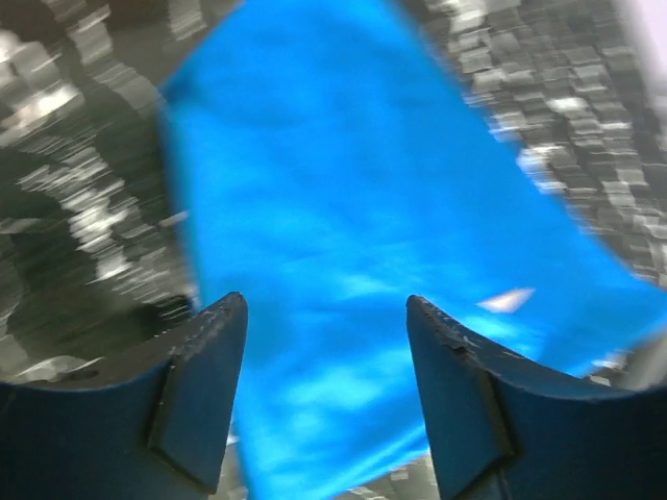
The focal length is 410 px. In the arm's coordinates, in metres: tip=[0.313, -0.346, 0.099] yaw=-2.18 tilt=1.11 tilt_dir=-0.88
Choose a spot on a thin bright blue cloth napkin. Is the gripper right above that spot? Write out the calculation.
Thin bright blue cloth napkin: at (344, 188)
Spot straight below the gripper: (258, 312)
Error right in the image ≈ 0.051 m
Error up in the image ≈ 0.078 m
Image right, in the arm's axes = (cos(yaw), sin(yaw)) = (cos(-2.18), sin(-2.18)) = (-0.572, -0.820)
Image up, in the arm's axes = (-sin(yaw), cos(yaw)) = (0.820, -0.572)
Move = error right × image right + error up × image up = 0.051 × (-0.572, -0.820) + 0.078 × (0.820, -0.572) = (0.035, -0.086) m
Goal = tip + move = (0.313, -0.346) + (0.035, -0.086) = (0.348, -0.432) m
Length of the move = √(0.035² + (-0.086)²) = 0.093 m
Lined up (within 0.02 m)? 0.093 ≥ 0.02, so no
